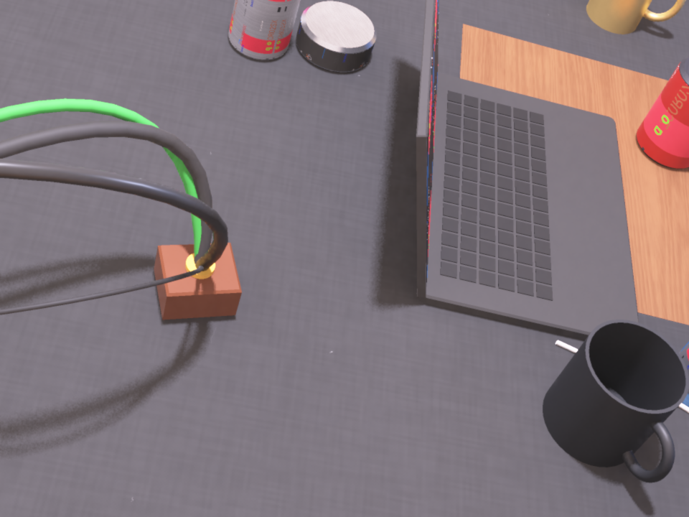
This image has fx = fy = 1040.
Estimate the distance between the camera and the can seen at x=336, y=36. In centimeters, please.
111.0 centimetres.
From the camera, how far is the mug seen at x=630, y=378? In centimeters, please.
91.9 centimetres.
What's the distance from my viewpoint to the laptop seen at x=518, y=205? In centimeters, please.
104.8 centimetres.
